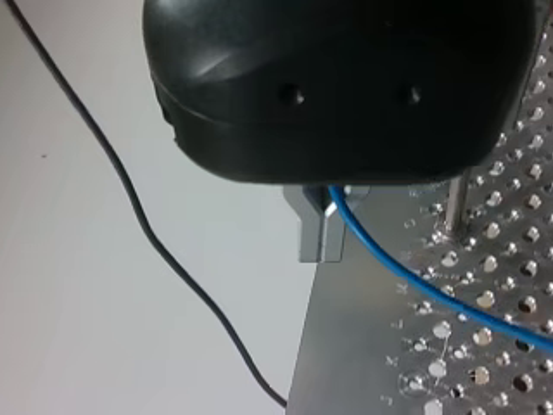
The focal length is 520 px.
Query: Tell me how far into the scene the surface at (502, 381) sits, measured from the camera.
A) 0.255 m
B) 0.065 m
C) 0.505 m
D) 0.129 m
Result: A
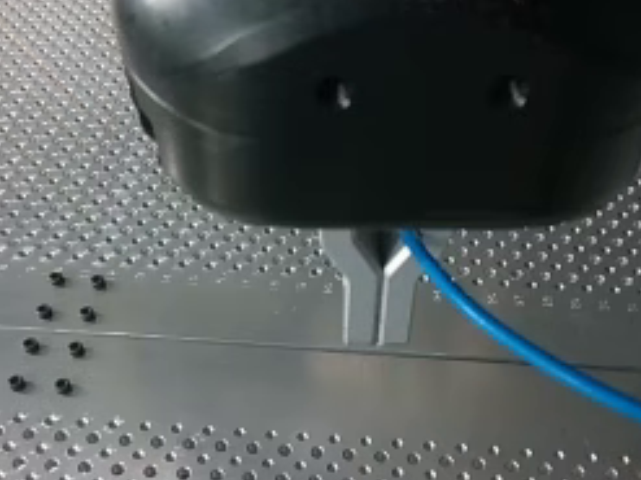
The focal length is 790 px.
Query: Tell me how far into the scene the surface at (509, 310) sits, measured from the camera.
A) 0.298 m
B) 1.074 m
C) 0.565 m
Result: C
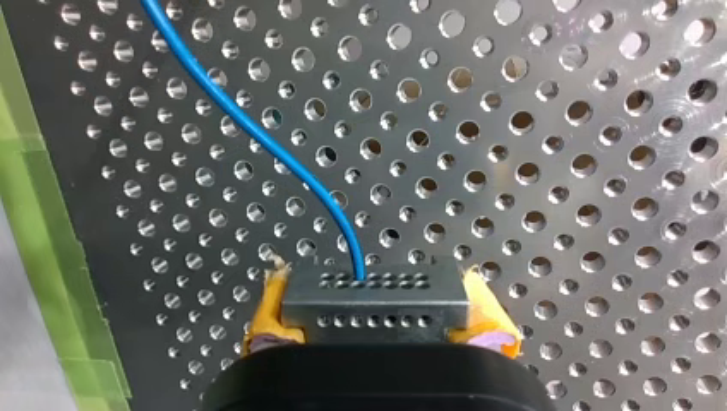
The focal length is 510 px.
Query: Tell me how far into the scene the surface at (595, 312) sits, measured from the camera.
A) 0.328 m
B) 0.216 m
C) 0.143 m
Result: B
